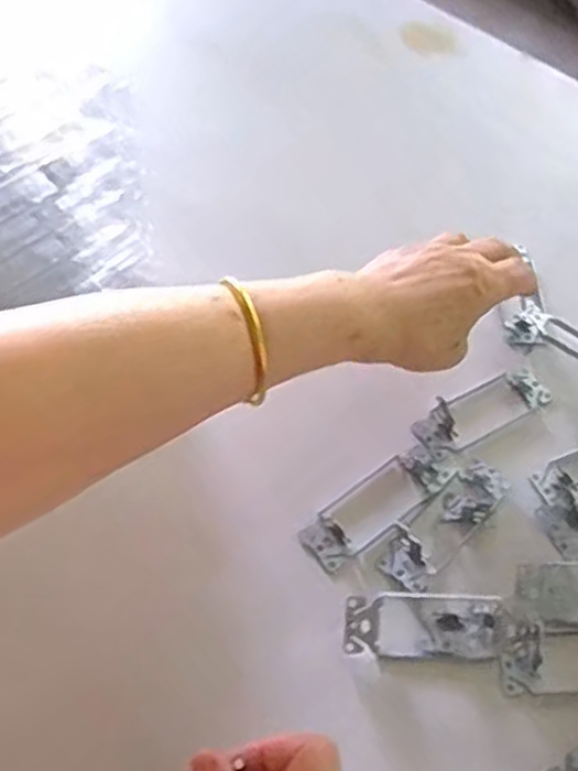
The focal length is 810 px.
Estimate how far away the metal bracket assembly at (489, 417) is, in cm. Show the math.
Endpoints: (417, 441), (538, 380)
Physical size ≈ 9.6 cm
Size in the image = √((538 − 417)² + (441 − 380)²) = 136 px
Distance = focal length × physical size / size in the image = 810 × 9.6 / 136 = 57.2 cm
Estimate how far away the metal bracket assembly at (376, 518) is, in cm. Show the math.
Endpoints: (312, 557), (451, 458)
Physical size ≈ 11.0 cm
Size in the image = √((451 − 312)² + (557 − 458)²) = 171 px
Distance = focal length × physical size / size in the image = 810 × 11.0 / 171 = 52.1 cm
